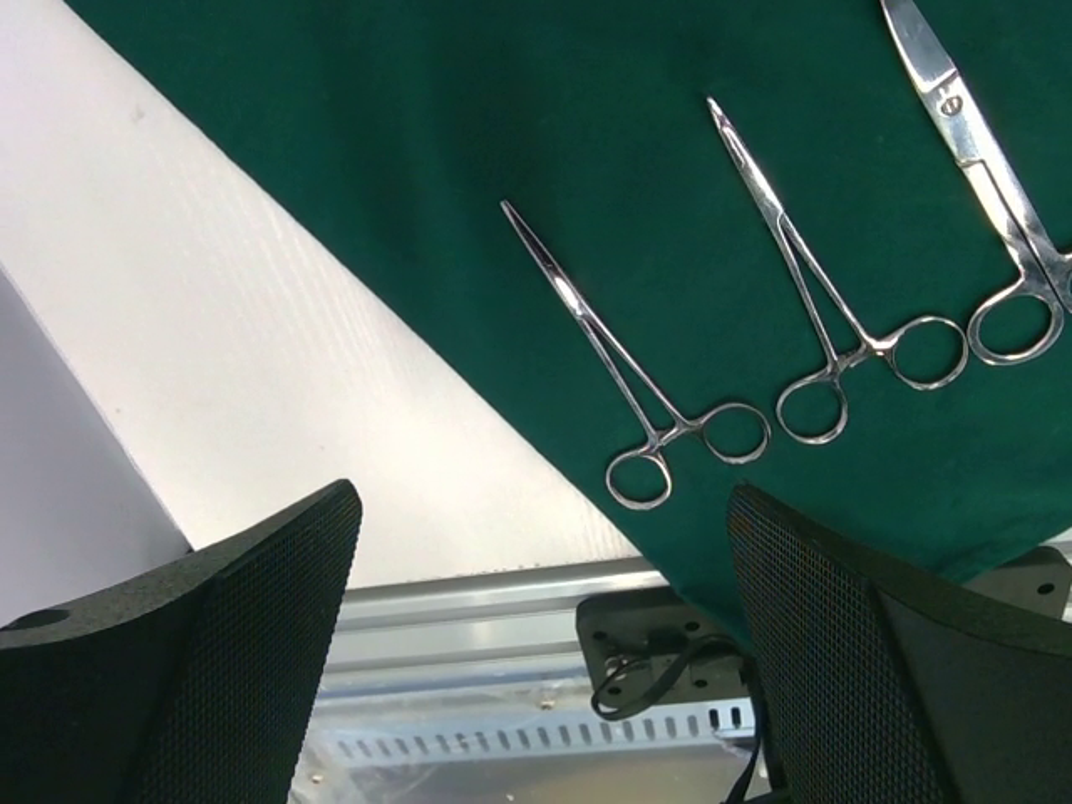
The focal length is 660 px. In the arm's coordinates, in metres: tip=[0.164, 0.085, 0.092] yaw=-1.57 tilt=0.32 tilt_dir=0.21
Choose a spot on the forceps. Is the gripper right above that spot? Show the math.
Forceps: at (630, 362)
Going straight down, the gripper lands at: (561, 337)
Gap right in the picture ≈ 0.024 m
Gap up in the picture ≈ -0.008 m
Picture right, in the arm's axes = (cos(yaw), sin(yaw)) = (cos(-1.57), sin(-1.57)) = (0.001, -1.000)
Picture up, in the arm's axes = (-sin(yaw), cos(yaw)) = (1.000, 0.001)
Move = gap right × picture right + gap up × picture up = 0.024 × (0.001, -1.000) + (-0.008) × (1.000, 0.001) = (-0.008, -0.024) m
New position = tip + move = (0.164, 0.085) + (-0.008, -0.024) = (0.156, 0.061) m
Length of the move = √((-0.008)² + (-0.024)²) = 0.025 m
Lined up (within 0.02 m)? 0.025 ≥ 0.02, so no
